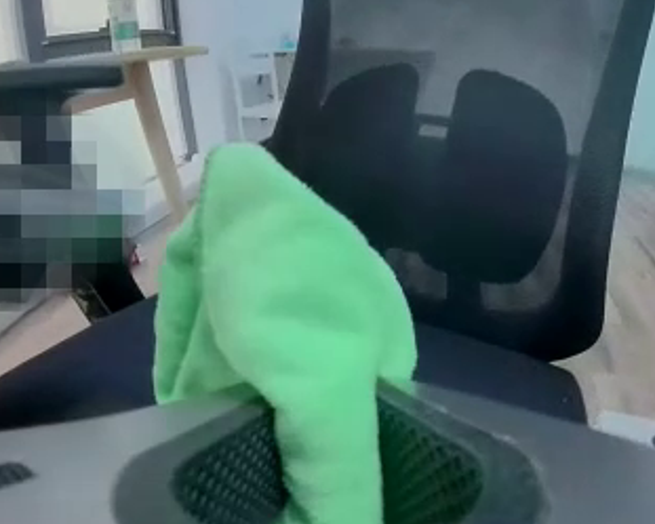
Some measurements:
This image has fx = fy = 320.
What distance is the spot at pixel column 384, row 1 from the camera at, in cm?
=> Around 35.0 centimeters.
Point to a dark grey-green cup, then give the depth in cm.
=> I can't find the dark grey-green cup in this picture.
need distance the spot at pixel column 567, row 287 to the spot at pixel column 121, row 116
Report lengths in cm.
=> Around 194.2 centimeters.
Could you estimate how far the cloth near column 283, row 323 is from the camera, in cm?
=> Around 8.6 centimeters.
